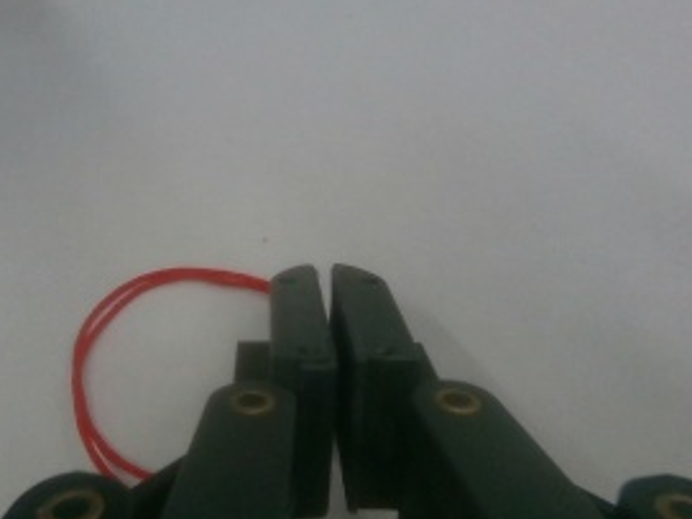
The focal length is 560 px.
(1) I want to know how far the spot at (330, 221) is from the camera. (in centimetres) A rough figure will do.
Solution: 14 centimetres
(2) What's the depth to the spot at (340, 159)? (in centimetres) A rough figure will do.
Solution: 15 centimetres
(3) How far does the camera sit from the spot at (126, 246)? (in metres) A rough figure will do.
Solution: 0.13 metres
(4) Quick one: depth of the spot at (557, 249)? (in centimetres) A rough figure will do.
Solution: 14 centimetres
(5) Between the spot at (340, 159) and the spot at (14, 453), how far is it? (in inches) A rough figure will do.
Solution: 4 inches
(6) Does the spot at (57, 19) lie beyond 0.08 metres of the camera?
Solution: yep
